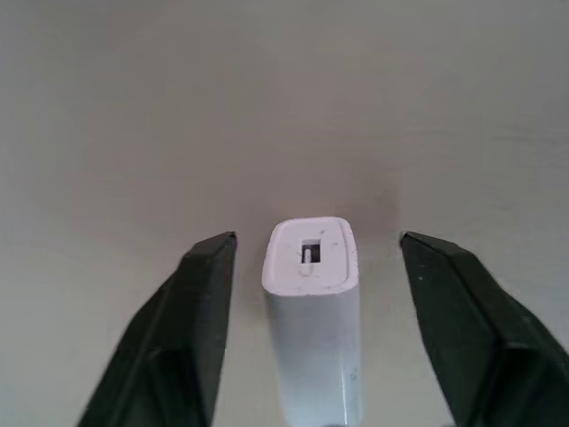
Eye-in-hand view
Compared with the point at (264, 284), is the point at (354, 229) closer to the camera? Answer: nope
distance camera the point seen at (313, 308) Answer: 3.4 inches
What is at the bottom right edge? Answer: A black gripper finger.
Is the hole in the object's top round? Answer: No, it's roughly square.
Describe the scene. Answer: A white, block-shaped object with rounded corners and a small dark opening in its top is between two black gripper fingers. The background is a plain, greyish surface with soft shadows.
